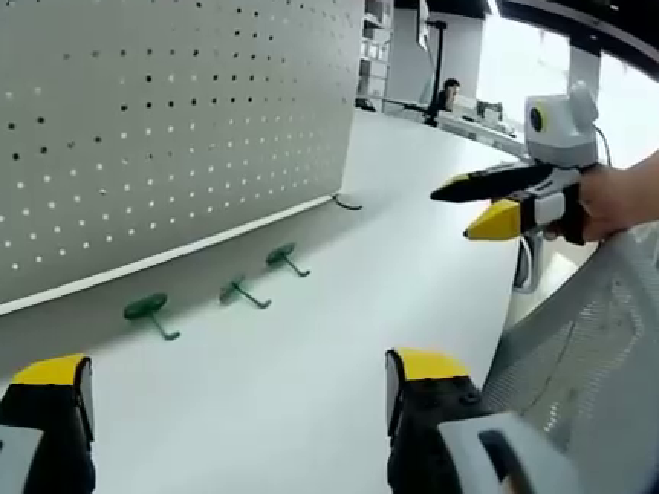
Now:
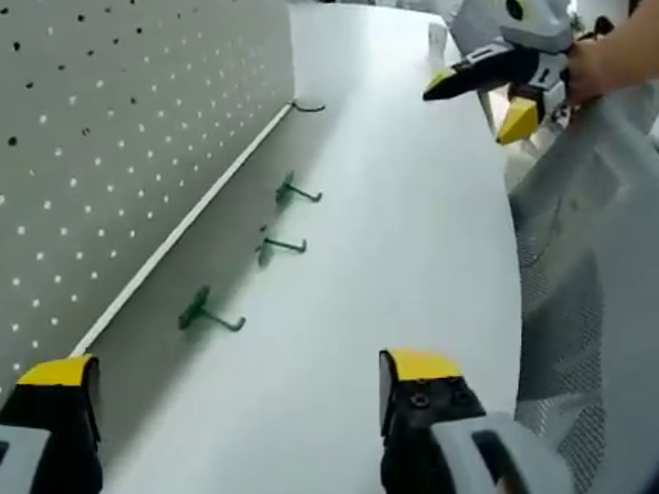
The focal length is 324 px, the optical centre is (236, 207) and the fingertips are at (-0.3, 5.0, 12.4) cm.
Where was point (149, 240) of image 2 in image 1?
[143, 245]
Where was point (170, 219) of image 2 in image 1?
[169, 239]
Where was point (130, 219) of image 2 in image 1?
[134, 221]
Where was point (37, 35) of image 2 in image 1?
[115, 55]
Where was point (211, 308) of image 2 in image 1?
[159, 315]
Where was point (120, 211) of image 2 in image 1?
[128, 209]
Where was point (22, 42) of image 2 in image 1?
[102, 55]
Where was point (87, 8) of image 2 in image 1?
[160, 48]
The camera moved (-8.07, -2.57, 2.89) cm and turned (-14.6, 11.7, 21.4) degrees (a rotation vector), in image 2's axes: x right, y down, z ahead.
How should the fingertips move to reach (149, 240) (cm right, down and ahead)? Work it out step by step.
Match in image 1: (143, 245)
Lens distortion: small
Corrected for the turn = (143, 245) rotated by (14.6, -11.7, -21.4) degrees = (75, 210)
Disparity in x = 75 - 149 = -74 px
Pixels from centre = 75 - 236 = -161 px
Depth = (focal length · move right - pixels from centre · move ahead) / disparity = (324 · (-8.07) - (-161) · 2.89) / (-74) = (-2614.68 - (-465.29)) / (-74) = -2149.39 / (-74) = 29.0 cm
Right of the camera ≈ -8.0 cm
Down from the camera ≈ 3.1 cm
Offset = (right, down, depth) - fingertips = (-8.0, 3.1, 29.0) - (-0.3, 5.0, 12.4) = (-7.7, -1.9, 16.6) cm
Between the fingers? no
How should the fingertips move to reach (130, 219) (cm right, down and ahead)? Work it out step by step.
Match in image 1: (134, 221)
Lens distortion: small
Corrected for the turn = (134, 221) rotated by (14.6, -11.7, -21.4) degrees = (53, 190)
Disparity in x = 53 - 130 = -77 px
Pixels from centre = 53 - 236 = -183 px
Depth = (focal length · move right - pixels from centre · move ahead) / disparity = (324 · (-8.07) - (-183) · 2.89) / (-77) = (-2614.68 - (-528.87)) / (-77) = -2085.81 / (-77) = 27.1 cm
Right of the camera ≈ -9.2 cm
Down from the camera ≈ 1.1 cm
Offset = (right, down, depth) - fingertips = (-9.2, 1.1, 27.1) - (-0.3, 5.0, 12.4) = (-8.9, -3.9, 14.7) cm
Between the fingers? no
